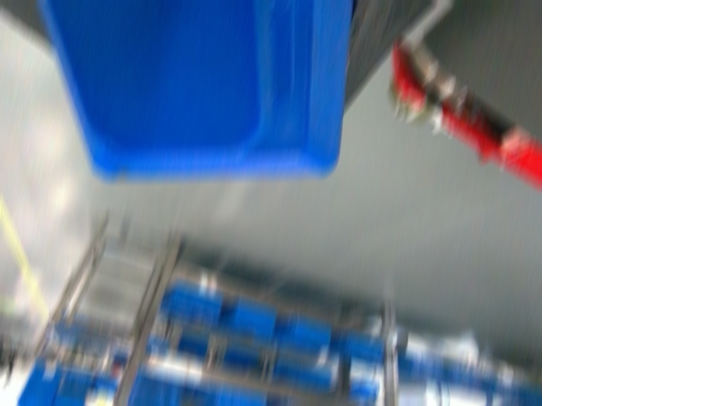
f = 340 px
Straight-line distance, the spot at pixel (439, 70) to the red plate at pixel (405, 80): 37 mm.
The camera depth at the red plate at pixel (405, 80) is 390 mm.
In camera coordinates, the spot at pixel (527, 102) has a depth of 352 mm.
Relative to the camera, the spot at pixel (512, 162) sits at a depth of 433 mm.
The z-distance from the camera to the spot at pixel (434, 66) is 366 mm.
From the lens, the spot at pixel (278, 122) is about 65 mm away.
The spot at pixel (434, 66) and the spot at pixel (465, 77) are 34 mm apart.
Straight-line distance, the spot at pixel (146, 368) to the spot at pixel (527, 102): 2209 mm.
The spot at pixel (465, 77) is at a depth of 351 mm.
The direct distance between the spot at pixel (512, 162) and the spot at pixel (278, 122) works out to 484 mm.
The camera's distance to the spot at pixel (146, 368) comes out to 1998 mm.
